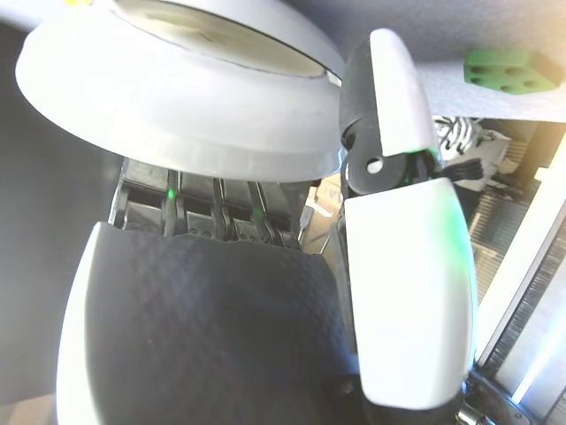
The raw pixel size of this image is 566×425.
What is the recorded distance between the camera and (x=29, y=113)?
0.571 meters

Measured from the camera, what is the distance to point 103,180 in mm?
710

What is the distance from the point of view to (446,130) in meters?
0.895

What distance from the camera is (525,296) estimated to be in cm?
41.4

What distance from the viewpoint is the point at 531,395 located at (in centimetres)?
39.0

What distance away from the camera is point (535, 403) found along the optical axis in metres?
0.385

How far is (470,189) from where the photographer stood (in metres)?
1.360

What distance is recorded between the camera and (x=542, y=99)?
7.67 inches
